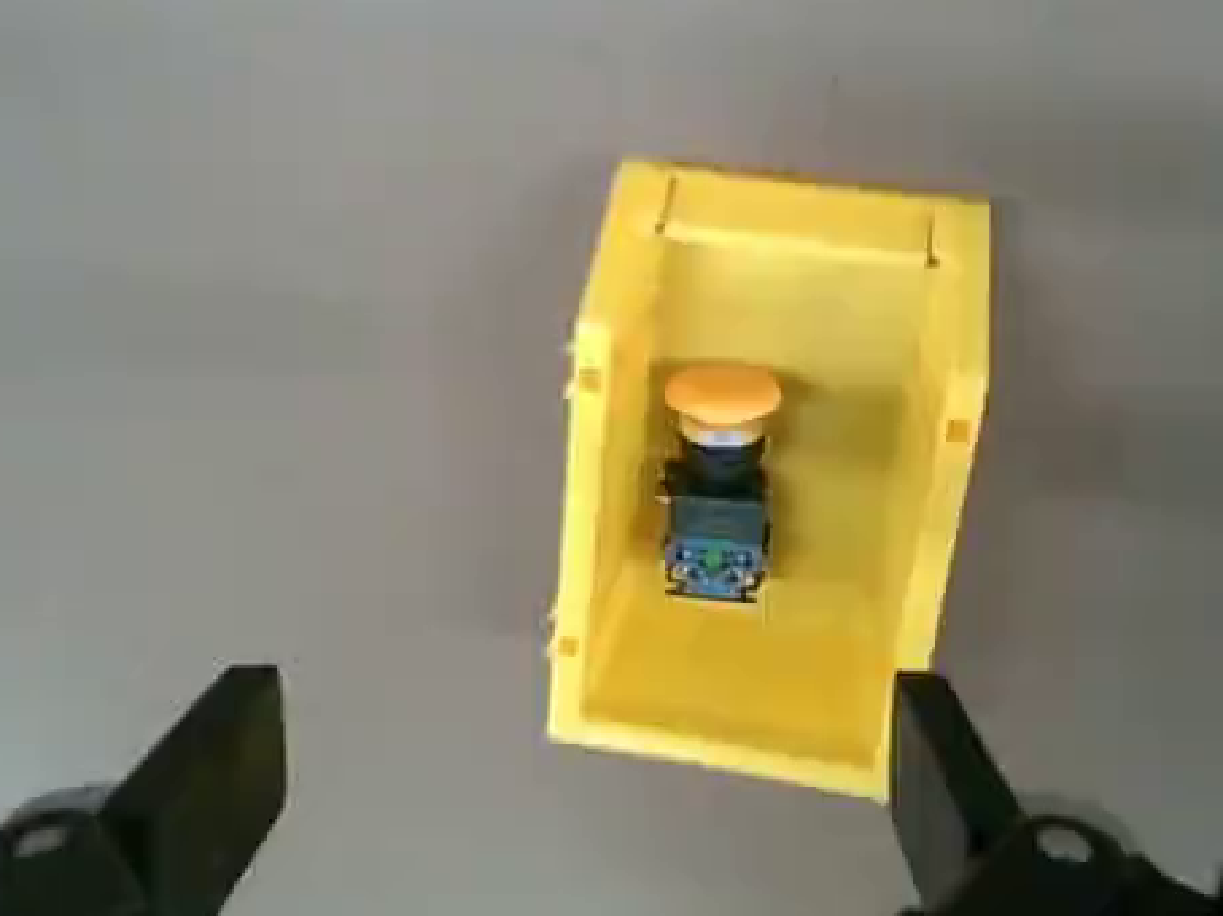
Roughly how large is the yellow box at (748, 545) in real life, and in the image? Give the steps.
Real size ≈ 19.1 cm
Opposite edges: (712, 765), (809, 183)
Size in pixels = √((809 − 712)² + (765 − 183)²) = 590 px
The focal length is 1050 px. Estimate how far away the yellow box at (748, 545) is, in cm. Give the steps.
Distance from the camera = focal length × real size ÷ size in pixels = 1050 × 19.1 ÷ 590 = 34.0 cm
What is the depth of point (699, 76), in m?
0.345
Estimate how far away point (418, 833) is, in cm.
45.9
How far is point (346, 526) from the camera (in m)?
0.417
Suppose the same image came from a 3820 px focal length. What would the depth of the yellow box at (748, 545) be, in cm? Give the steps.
Distance from the camera = focal length × real size ÷ size in pixels = 3820 × 19.1 ÷ 590 = 123.7 cm
